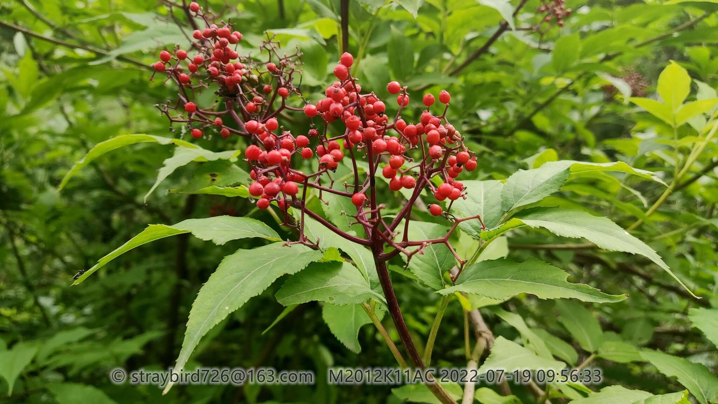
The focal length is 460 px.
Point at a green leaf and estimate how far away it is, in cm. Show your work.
Location: (197, 230)
Endpoints: (78, 273), (268, 226)
Size in pixels = √((268 - 78)² + (273 - 226)²) = 196 px
Physical size ≈ 7.0 cm
Distance from the camera = focal length × physical size / size in pixels = 460 × 7.0 / 196 = 16.4 cm
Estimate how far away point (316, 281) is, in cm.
16.4
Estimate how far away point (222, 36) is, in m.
0.209
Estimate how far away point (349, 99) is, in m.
0.162
